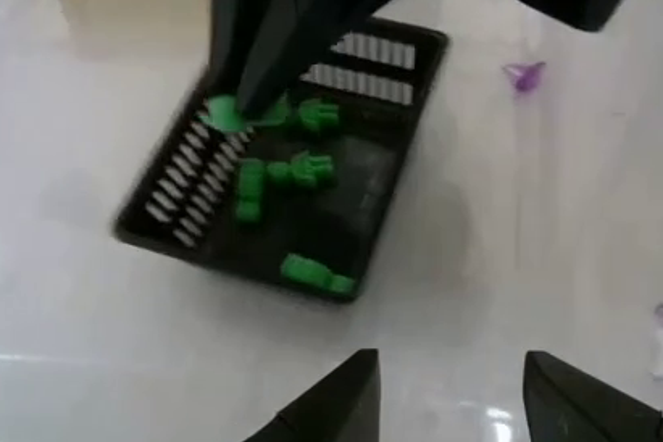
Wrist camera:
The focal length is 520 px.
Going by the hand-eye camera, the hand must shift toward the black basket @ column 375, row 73 up.
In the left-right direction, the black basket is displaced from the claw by 2.8 cm left.
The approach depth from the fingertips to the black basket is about 21.7 cm.
